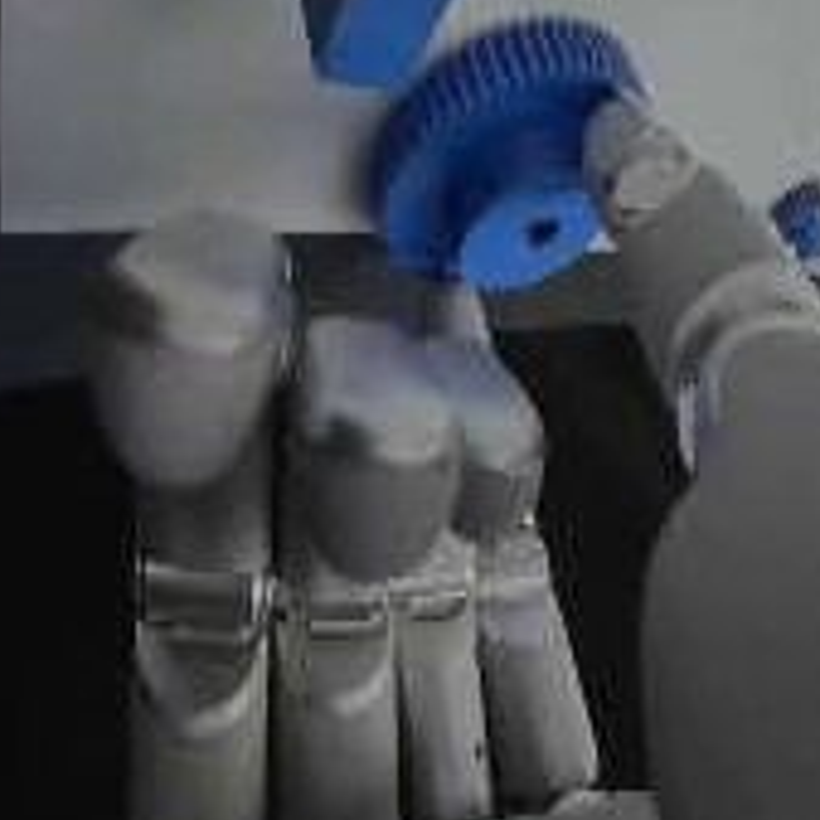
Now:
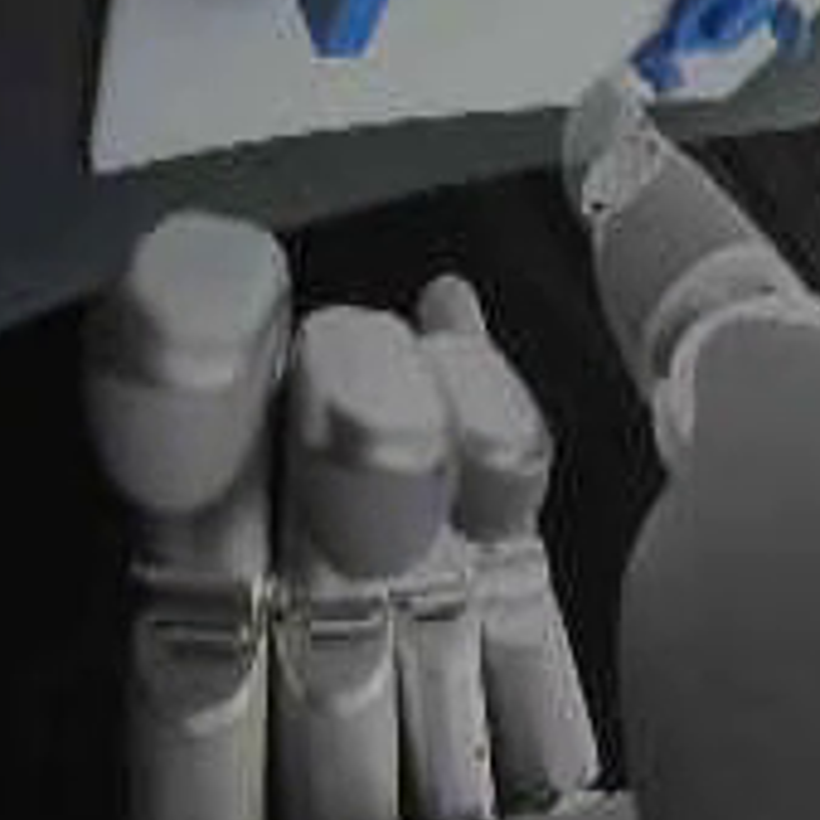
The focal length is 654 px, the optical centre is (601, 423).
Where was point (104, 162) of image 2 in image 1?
[13, 220]
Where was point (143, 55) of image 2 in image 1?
[65, 57]
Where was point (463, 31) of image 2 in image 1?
hidden
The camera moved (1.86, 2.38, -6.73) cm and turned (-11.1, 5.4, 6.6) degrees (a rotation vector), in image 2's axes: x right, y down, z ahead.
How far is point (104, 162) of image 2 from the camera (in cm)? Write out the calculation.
Same point in image 1: (13, 220)
Lens distortion: too large to triangulate
Estimated depth ~ 13.8 cm
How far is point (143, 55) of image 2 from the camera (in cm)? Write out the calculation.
Same point in image 1: (65, 57)
Lens distortion: too large to triangulate
Estimated depth ~ 12.0 cm
